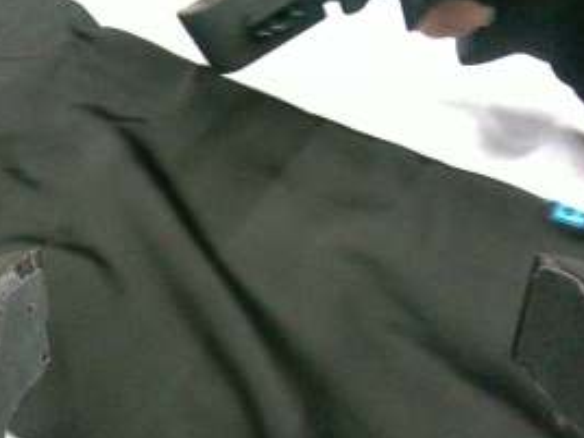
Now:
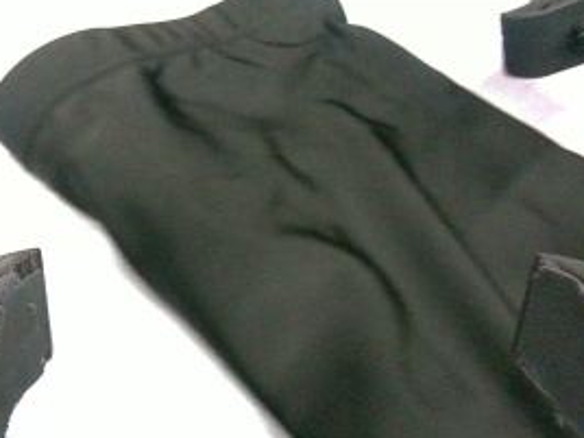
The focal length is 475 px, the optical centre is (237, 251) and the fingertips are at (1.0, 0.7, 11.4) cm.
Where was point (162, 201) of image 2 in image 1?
out of view
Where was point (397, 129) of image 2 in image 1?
[152, 123]
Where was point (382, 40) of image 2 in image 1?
[134, 39]
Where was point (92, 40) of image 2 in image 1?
out of view
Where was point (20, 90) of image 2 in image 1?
out of view
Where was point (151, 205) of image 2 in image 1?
out of view
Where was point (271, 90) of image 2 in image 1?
[7, 105]
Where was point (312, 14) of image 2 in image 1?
[56, 22]
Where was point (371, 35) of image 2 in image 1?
[122, 36]
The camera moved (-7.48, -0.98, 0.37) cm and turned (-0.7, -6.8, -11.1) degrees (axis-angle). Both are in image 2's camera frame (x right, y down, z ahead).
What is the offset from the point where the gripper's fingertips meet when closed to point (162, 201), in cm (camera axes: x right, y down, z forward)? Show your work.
Same point in image 1: out of view, so can't triangulate
Estimated depth ≈ 17.1 cm
Right of the camera = (x - centre x) · depth / focal length = (162 - 237) · 17.1 / 475 = -2.7 cm
Down from the camera = (y - centre y) · depth / focal length = (201 - 251) · 17.1 / 475 = -1.8 cm
Offset = (right, down, depth) - fingertips = (-2.7, -1.8, 17.1) - (1.0, 0.7, 11.4) = (-3.7, -2.5, 5.7) cm
Between the fingers? no
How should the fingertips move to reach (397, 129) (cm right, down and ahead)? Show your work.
Same point in image 1: (152, 123)
Lens distortion: small
Corrected for the turn = (152, 123) rotated by (0.7, 6.8, 11.1) degrees = (235, 110)
Parallax in x = 235 - 397 = -162 px
Pixels from centre = 235 - 237 = -2 px
Depth = (focal length · move right - pixels from centre · move ahead) / parallax = (475 · (-7.48) - (-2) · 0.37) / (-162) = (-3553 - (-0.74)) / (-162) = -3552.26 / (-162) = 21.9 cm
Right of the camera = (x - centre x) · depth / focal length = (397 - 237) · 21.9 / 475 = 7.4 cm
Down from the camera = (y - centre y) · depth / focal length = (129 - 251) · 21.9 / 475 = -5.6 cm
Offset = (right, down, depth) - fingertips = (7.4, -5.6, 21.9) - (1.0, 0.7, 11.4) = (6.4, -6.3, 10.5) cm
Between the fingers? no
